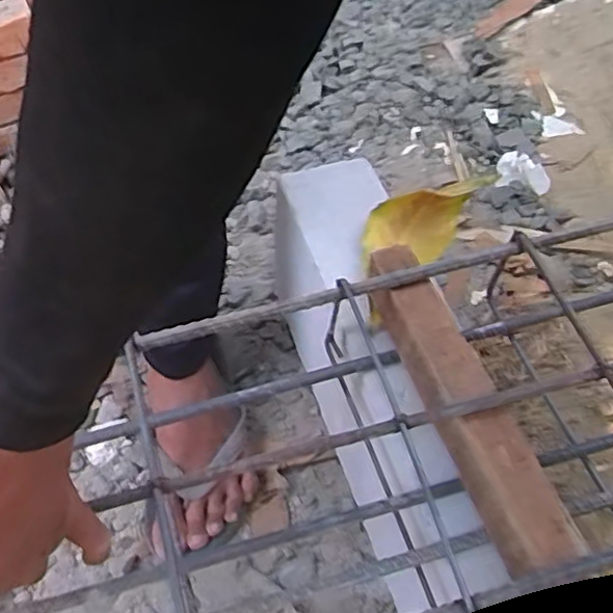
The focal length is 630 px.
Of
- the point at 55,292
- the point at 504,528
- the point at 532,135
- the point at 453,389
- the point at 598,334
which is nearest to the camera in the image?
the point at 55,292

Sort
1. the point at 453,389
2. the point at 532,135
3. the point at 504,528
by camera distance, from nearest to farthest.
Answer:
the point at 504,528 → the point at 453,389 → the point at 532,135

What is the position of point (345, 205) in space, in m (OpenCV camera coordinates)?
(0.037, -0.096, 0.599)

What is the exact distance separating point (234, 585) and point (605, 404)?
0.41 meters

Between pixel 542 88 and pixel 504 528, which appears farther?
pixel 542 88

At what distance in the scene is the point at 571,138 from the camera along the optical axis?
87.6 cm

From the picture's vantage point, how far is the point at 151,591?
0.59 metres

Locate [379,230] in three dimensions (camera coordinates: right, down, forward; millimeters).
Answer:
(67, -69, 574)

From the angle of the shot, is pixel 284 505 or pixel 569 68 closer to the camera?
pixel 284 505

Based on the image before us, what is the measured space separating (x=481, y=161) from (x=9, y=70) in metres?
0.64

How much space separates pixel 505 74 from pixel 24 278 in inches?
35.05

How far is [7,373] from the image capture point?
0.24 meters

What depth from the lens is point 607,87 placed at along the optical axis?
0.90 meters

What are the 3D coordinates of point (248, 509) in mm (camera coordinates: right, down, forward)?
(-58, 205, 636)

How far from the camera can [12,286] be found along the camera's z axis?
0.23m

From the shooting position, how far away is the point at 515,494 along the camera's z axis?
389mm

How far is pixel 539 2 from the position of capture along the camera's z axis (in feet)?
3.36

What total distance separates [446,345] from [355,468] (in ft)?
0.76

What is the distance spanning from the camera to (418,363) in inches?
18.20

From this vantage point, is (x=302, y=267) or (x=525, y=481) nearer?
(x=525, y=481)

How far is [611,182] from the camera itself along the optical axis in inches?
32.56

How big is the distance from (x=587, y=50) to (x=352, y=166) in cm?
57.1

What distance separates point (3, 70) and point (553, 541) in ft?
2.74
